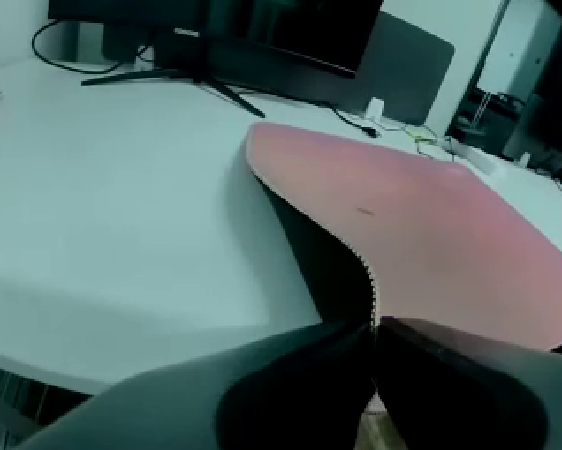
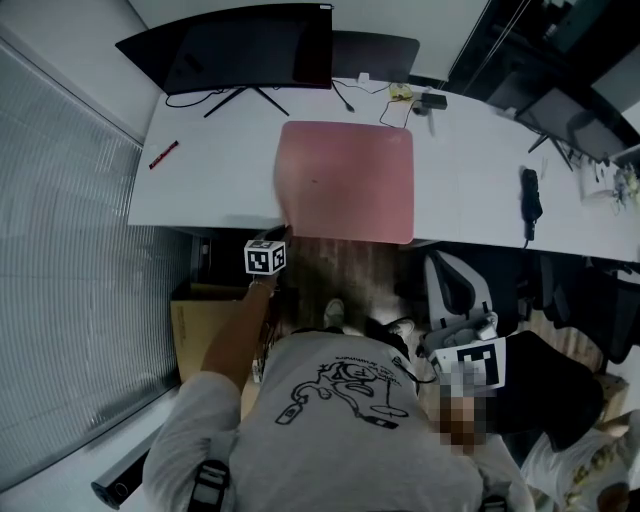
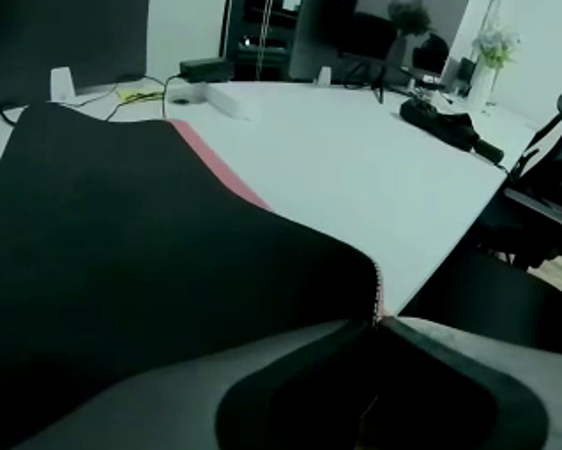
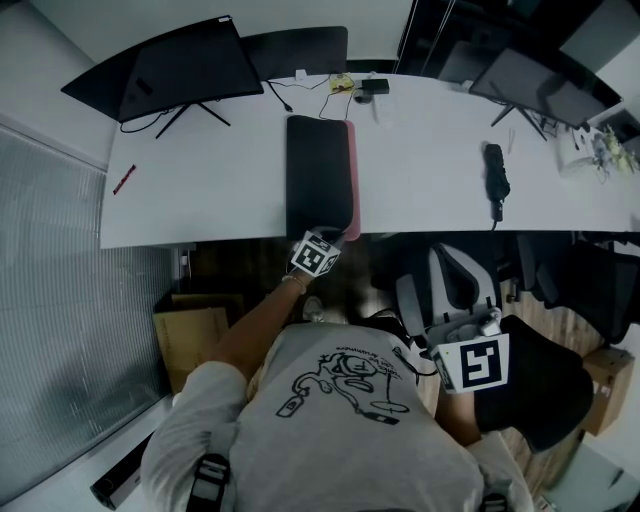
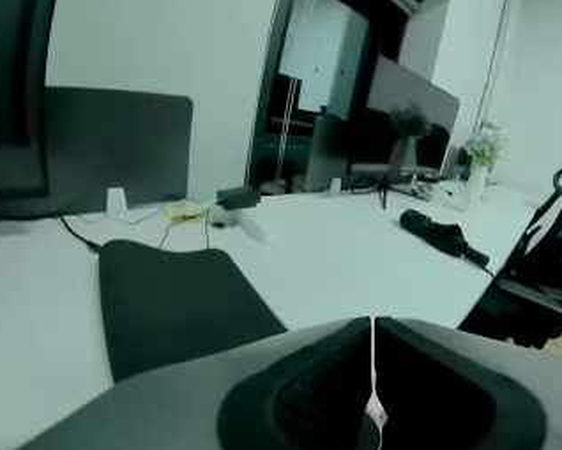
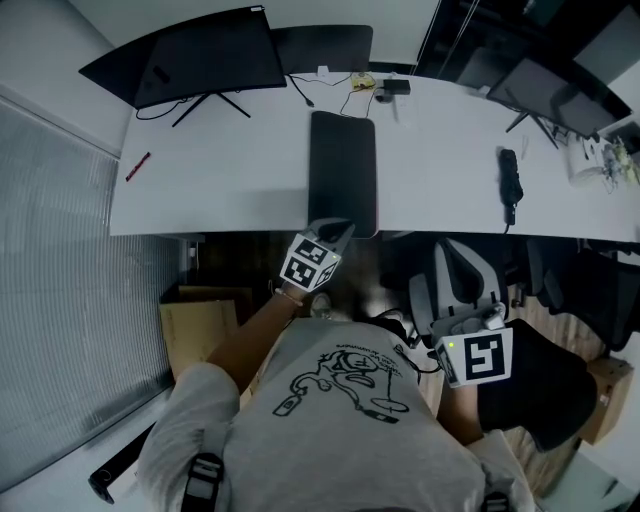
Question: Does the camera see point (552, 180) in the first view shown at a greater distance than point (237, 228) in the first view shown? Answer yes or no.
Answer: Yes.

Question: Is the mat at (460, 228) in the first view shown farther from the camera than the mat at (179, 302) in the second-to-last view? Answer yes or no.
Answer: No.

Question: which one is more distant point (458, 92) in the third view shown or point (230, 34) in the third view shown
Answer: point (458, 92) in the third view shown

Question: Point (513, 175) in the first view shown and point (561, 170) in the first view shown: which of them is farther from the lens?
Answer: point (561, 170) in the first view shown

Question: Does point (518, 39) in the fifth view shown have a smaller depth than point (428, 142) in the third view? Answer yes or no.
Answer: No.

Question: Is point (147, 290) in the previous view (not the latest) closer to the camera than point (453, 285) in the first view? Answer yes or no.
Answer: No.

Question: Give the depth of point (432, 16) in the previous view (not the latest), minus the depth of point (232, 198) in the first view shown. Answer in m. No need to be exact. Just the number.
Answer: 0.78

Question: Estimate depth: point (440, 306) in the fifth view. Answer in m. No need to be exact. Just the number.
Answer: 0.43

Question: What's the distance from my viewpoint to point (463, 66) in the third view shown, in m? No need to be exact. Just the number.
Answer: 1.28

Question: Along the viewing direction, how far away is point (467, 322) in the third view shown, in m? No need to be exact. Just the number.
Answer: 0.50

